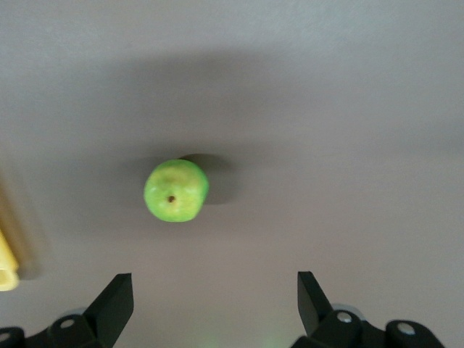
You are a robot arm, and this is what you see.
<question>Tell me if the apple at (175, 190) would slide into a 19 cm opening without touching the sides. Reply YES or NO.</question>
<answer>YES.</answer>
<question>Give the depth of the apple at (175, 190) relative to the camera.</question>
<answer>Seen from the camera, the apple at (175, 190) lies at a depth of 0.342 m.</answer>
